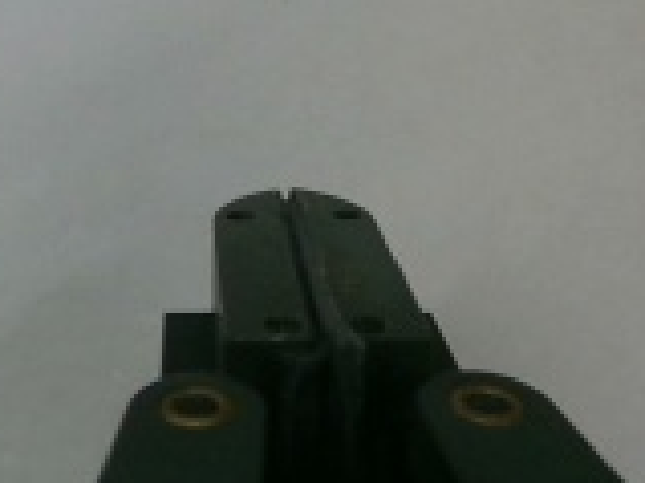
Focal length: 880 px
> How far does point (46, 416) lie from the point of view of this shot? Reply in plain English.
About 0.14 m from the camera.
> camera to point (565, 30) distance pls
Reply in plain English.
I'd say 0.17 m.
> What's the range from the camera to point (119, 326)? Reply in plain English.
Roughly 0.15 m.
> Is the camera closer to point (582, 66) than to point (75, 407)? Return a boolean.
False
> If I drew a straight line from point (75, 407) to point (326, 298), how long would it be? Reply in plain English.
Looks like 0.07 m.
